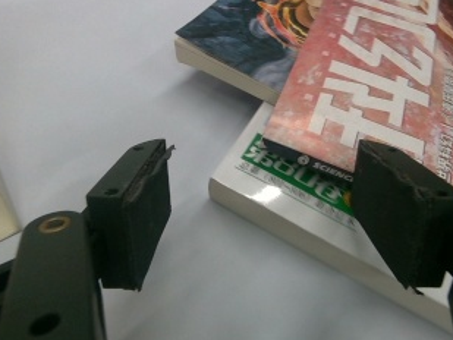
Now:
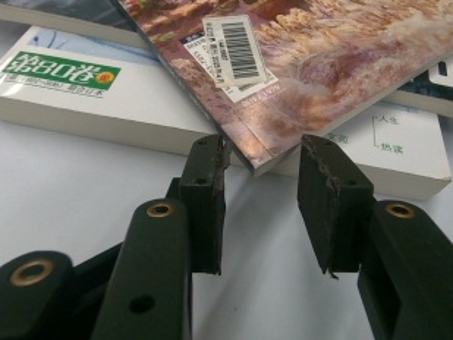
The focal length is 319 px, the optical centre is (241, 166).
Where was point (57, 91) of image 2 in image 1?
[306, 206]
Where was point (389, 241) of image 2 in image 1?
on the gripper
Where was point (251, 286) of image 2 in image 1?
out of view
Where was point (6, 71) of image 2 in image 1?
[245, 158]
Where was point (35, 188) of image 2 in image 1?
[254, 309]
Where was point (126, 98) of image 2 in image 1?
hidden
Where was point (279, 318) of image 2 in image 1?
out of view
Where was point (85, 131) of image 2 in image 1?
[315, 252]
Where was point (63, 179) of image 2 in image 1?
[284, 306]
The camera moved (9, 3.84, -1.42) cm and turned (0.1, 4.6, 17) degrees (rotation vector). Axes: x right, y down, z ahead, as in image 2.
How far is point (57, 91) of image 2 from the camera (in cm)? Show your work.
In image 1: (306, 206)
Lens distortion: small
Corrected for the turn = (306, 206) rotated by (-0.1, -4.6, -17) degrees = (289, 189)
Disparity in x = 289 - 57 = 232 px
Pixels from centre = 289 - 241 = 48 px
Depth = (focal length × move right - pixels from centre × move ahead) / disparity = (319 × 9 - 48 × (-1.42)) / 232 = (2871 - (-68.16)) / 232 = 2939.16 / 232 = 12.7 cm
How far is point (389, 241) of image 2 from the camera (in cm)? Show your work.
In image 1: it moves with the camera, so can't triangulate
Depth by eye ≈ 6.0 cm
